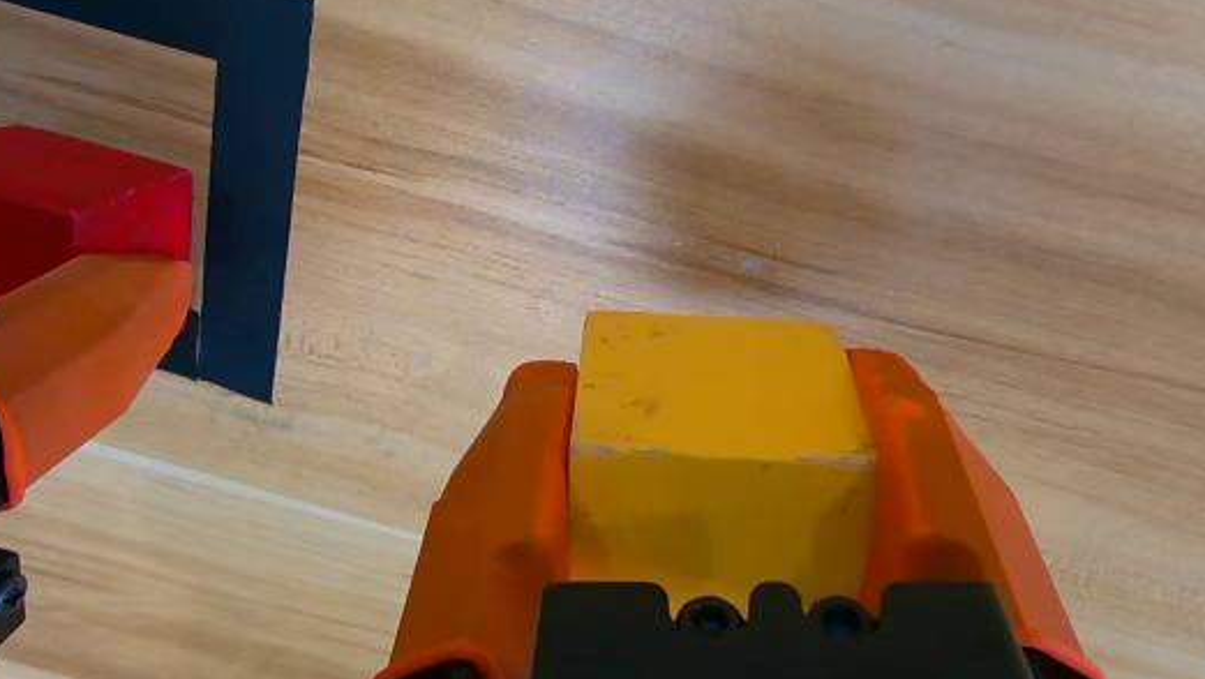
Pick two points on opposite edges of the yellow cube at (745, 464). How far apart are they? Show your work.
Physical size ≈ 4.0 cm
Endpoints: (570, 456), (872, 471)
Size in the image = √((872 - 570)² + (471 - 456)²) = 302 px
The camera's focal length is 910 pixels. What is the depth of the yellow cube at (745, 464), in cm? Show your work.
Distance from the camera = focal length × physical size / size in the image = 910 × 4.0 / 302 = 12.1 cm
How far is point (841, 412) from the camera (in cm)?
12.7
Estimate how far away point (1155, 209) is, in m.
0.190
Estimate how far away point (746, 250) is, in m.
0.202
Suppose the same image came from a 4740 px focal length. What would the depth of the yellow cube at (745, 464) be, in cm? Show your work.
Distance from the camera = focal length × physical size / size in the image = 4740 × 4.0 / 302 = 62.8 cm
